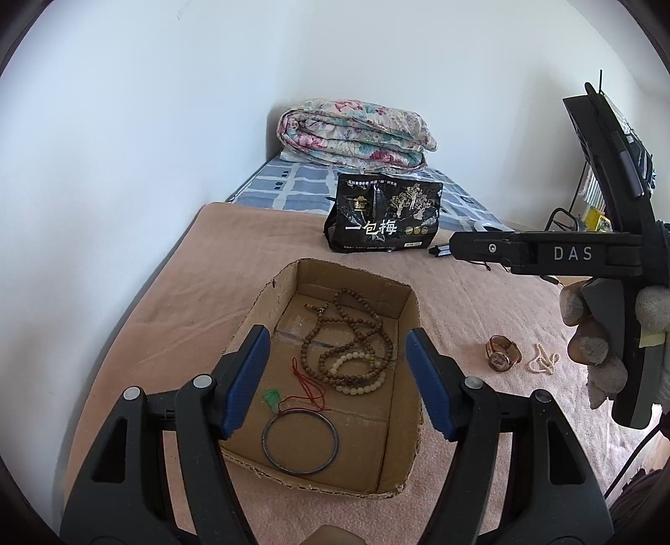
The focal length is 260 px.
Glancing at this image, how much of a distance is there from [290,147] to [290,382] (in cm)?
104.0

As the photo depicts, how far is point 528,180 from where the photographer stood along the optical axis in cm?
159.3

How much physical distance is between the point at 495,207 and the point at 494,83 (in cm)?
98.0

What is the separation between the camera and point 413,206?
49.6 centimetres

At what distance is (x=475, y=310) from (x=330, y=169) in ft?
2.842

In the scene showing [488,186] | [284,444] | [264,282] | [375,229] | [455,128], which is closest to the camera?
[284,444]

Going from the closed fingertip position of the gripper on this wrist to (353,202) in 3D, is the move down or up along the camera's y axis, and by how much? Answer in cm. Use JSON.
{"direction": "up", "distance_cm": 14.5}

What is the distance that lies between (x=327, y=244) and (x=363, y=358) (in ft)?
0.893

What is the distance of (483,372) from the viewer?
288mm

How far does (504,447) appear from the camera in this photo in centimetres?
19.4

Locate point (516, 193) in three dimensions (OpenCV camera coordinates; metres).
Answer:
(1.471, -0.574, 1.665)

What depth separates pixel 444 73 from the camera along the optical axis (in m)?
1.209

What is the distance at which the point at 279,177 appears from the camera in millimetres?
902

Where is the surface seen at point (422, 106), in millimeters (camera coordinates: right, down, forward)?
(548, -997, 1352)

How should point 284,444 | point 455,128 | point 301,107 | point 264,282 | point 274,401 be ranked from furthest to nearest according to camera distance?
point 455,128, point 301,107, point 264,282, point 274,401, point 284,444

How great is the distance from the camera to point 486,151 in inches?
59.11

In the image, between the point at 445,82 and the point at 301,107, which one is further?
the point at 445,82

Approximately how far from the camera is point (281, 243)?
48.7 centimetres

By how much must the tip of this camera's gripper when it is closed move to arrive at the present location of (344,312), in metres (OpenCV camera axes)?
(0.012, 0.030, 0.212)

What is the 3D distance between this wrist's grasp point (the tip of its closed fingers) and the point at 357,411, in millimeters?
156

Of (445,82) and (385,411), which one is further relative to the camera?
(445,82)

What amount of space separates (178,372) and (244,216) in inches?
15.04

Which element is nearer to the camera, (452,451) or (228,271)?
(452,451)

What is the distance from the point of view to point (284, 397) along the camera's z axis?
23.7 cm

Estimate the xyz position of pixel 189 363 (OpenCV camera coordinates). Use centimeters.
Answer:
(-16.8, 11.3, 24.6)

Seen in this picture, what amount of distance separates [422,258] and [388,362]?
11.52 inches

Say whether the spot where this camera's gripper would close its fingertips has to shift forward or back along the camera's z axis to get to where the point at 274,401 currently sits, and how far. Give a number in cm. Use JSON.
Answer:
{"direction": "forward", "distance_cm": 9.7}
